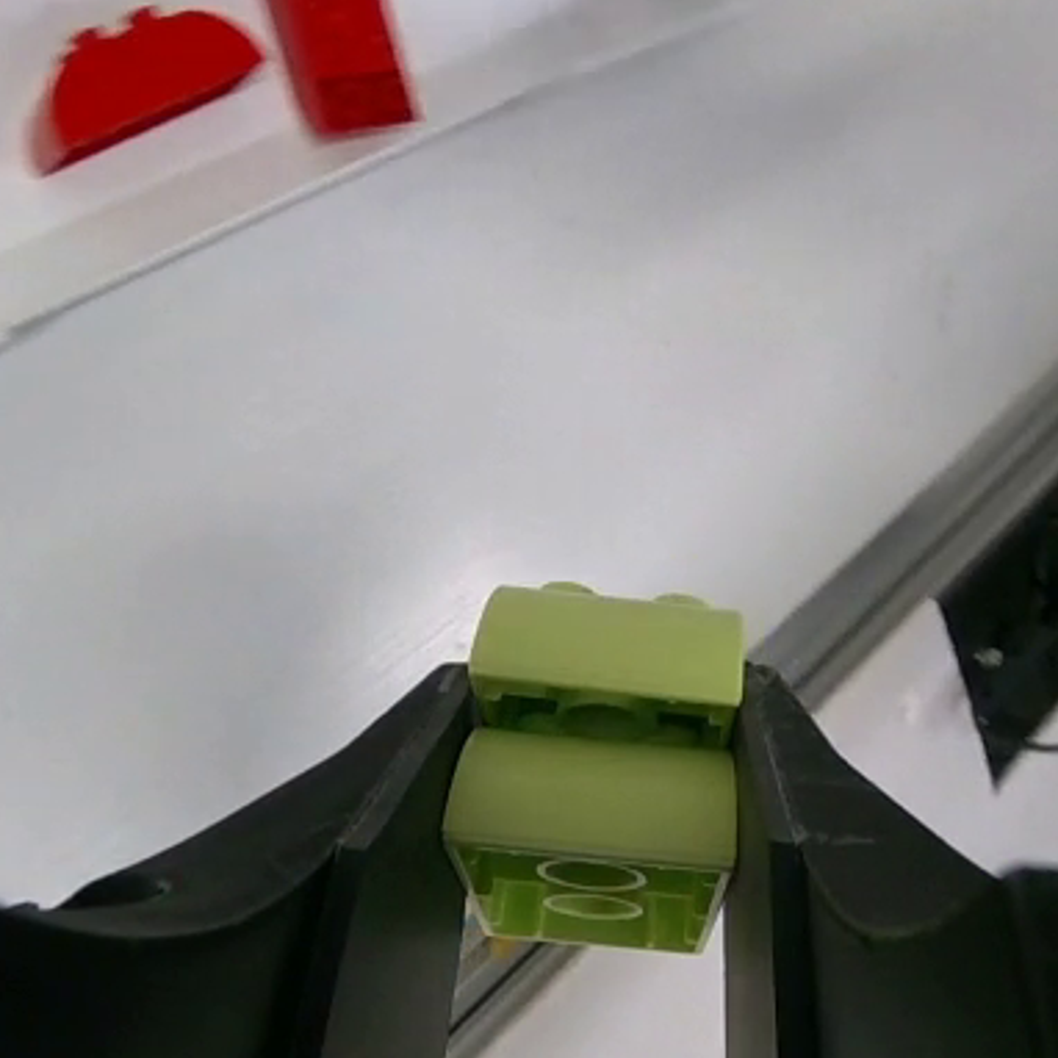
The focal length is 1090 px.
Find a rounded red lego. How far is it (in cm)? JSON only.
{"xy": [150, 84], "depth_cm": 28.1}
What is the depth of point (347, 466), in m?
0.355
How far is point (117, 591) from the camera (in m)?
0.315
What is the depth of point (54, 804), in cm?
30.7
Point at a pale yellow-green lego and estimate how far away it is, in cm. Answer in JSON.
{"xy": [599, 823], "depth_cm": 11.8}
